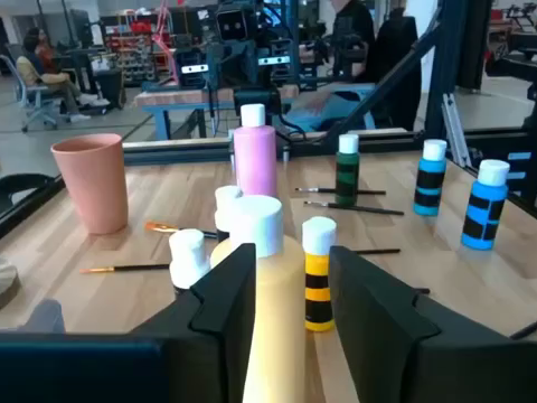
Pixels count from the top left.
> Would carrying the yellow bottle located at column 276, row 325 to the striped yellow-and-black small bottle located at column 318, row 274 move it farther from the camera or closer to the camera?
Farther
> From the gripper, is the striped yellow-and-black small bottle located at column 318, row 274 toward the left or right edge of the image?
Right
> Considering only down and up in the image, which one brings the gripper closer to the striped yellow-and-black small bottle located at column 318, row 274?
Down
